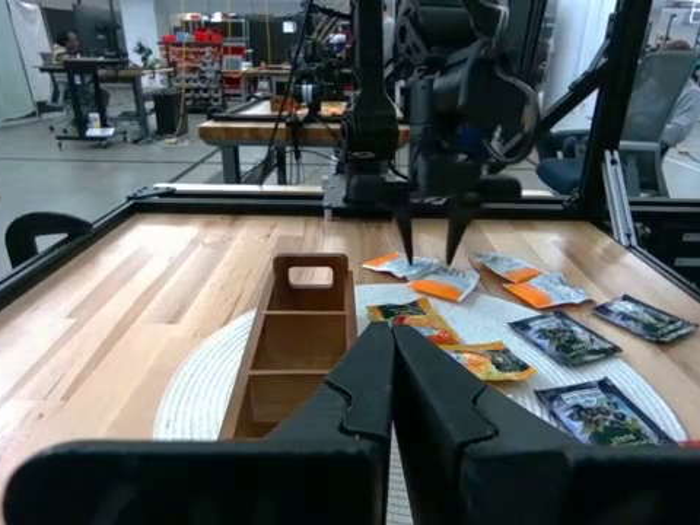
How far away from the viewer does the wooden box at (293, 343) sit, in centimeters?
38.1 centimeters
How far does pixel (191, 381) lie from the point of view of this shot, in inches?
14.4 inches
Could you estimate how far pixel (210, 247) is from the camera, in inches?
24.8 inches
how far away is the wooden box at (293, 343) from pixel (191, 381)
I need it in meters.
0.084 meters
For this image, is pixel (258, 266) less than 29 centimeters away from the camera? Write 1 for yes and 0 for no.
0
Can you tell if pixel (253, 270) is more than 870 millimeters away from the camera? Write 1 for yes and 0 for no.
0
